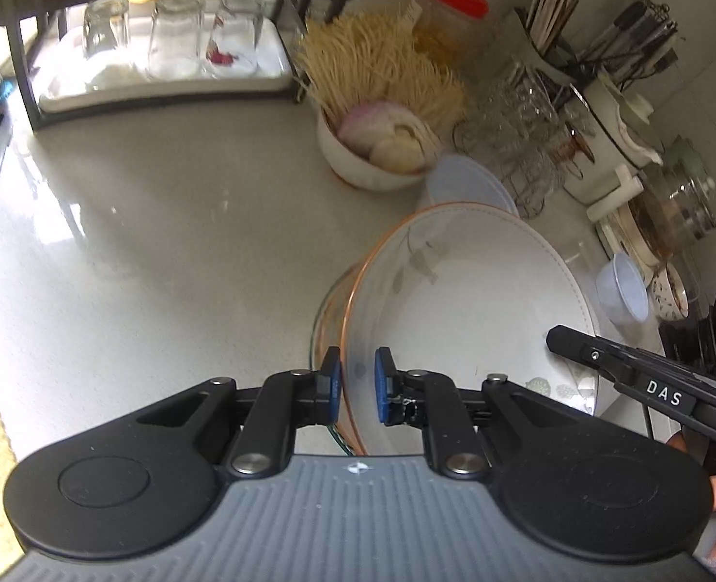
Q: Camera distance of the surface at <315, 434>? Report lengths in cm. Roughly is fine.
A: 24 centimetres.
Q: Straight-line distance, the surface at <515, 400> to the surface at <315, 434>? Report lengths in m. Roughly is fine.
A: 0.18 metres.
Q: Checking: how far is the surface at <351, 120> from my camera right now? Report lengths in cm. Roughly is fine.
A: 25 centimetres.
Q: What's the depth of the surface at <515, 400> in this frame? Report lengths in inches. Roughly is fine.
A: 4 inches.
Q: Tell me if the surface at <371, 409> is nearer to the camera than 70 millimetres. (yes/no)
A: No.
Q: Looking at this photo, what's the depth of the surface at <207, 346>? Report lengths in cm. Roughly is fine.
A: 23 centimetres.
